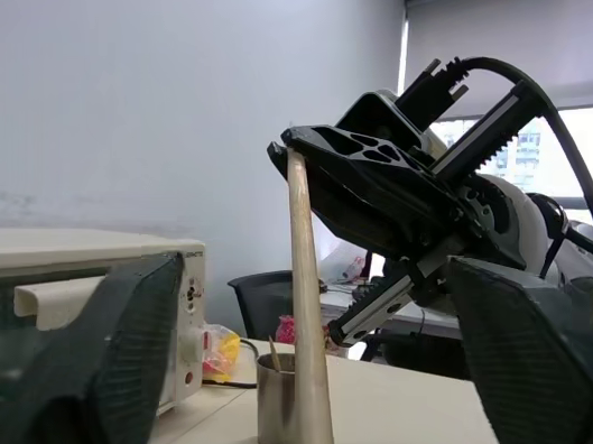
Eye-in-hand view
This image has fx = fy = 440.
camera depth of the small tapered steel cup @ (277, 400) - 46 cm
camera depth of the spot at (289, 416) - 46 cm
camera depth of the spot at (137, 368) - 7 cm
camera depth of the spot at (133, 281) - 8 cm
